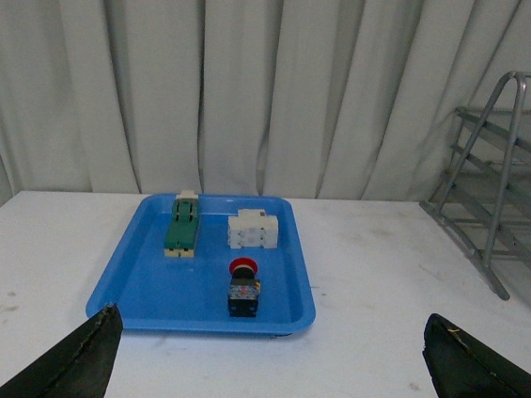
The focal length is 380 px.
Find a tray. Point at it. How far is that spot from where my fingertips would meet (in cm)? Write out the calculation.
Where the fingertips would meet: at (265, 310), depth ~ 10.2 cm
Tray: at (148, 302), depth ~ 47.4 cm
Forward = object depth - fingertip depth = 47.4 - 10.2 = 37.2 cm
Right of the fingertips ~ -11.5 cm
Down from the fingertips ~ 6.8 cm
Total distance = sqrt(forward**2 + right**2 + down**2) = sqrt(37.2**2 + (-11.5)**2 + 6.8**2) = 39.5 cm
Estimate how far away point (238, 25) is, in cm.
55.0
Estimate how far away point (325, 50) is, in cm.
56.4
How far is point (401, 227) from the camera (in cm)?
64.4
